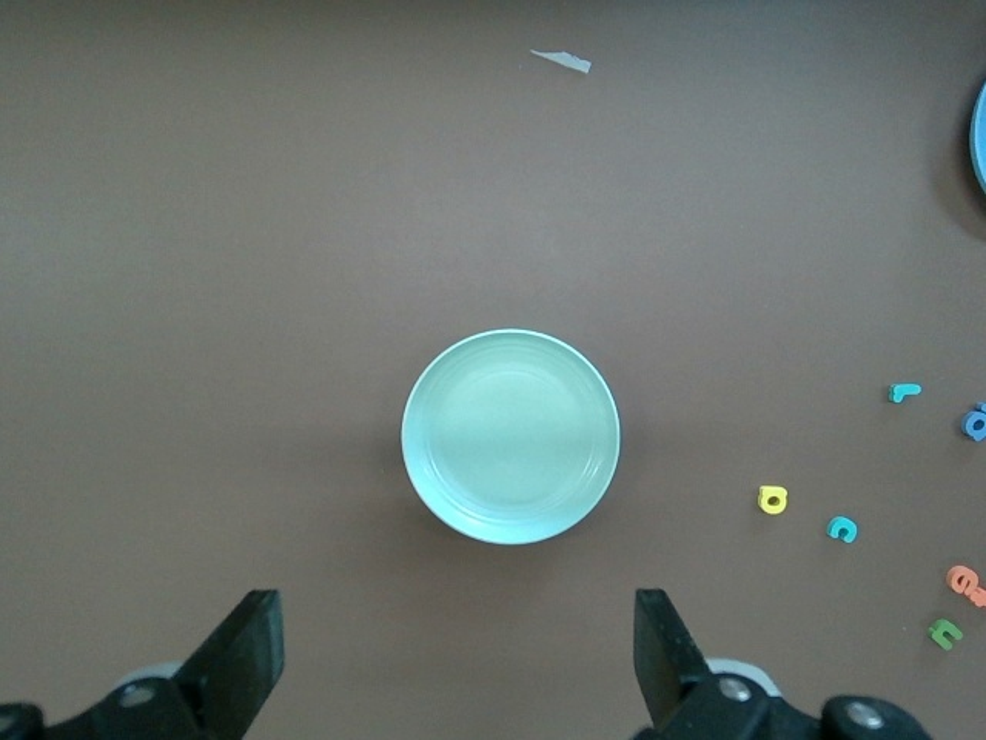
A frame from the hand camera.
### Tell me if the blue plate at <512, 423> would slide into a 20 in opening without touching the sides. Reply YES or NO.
YES

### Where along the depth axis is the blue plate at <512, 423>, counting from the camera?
roughly 56.1 cm

